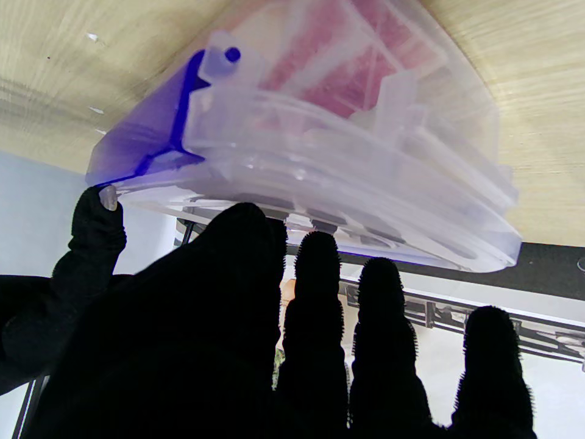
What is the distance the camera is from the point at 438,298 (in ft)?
1.652

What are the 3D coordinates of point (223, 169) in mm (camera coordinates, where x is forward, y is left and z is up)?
(75, 16, 11)

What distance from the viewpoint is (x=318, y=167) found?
0.241ft

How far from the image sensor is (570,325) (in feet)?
1.336

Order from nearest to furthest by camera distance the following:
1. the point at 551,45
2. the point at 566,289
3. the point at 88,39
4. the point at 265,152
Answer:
the point at 265,152 → the point at 551,45 → the point at 88,39 → the point at 566,289

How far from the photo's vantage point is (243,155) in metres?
0.071

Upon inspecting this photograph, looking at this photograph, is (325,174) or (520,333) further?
(520,333)

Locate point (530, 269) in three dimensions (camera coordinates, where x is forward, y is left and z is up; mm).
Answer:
(442, -311, -66)

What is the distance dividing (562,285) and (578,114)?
360mm

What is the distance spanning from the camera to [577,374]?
1.283ft

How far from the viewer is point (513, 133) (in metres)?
0.179

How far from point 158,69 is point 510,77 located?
176 millimetres

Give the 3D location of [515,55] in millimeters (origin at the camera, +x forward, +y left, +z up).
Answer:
(127, -84, 61)

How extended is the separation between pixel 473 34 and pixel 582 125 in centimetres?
8.6

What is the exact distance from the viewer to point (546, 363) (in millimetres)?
413

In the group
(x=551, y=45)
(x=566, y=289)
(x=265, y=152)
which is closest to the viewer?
(x=265, y=152)

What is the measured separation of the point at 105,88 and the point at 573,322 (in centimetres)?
54.4

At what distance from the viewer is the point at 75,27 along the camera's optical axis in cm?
16.2

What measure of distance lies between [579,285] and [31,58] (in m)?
0.581

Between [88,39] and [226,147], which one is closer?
[226,147]

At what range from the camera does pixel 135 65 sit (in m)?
0.185

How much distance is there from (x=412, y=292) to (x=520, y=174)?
33.1 centimetres

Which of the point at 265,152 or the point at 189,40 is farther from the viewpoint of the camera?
the point at 189,40
